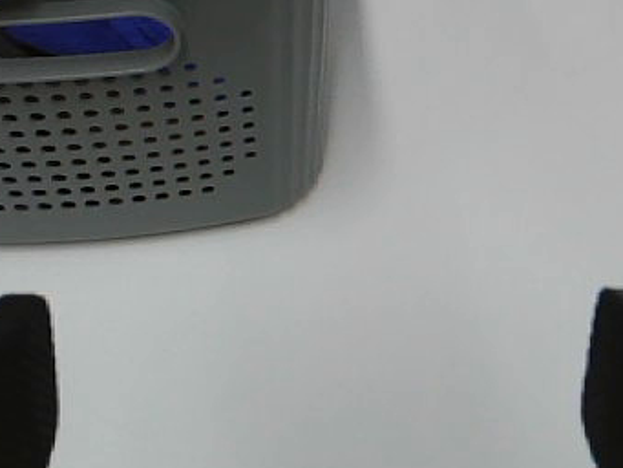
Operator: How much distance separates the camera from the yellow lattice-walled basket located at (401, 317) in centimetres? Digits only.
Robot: not found
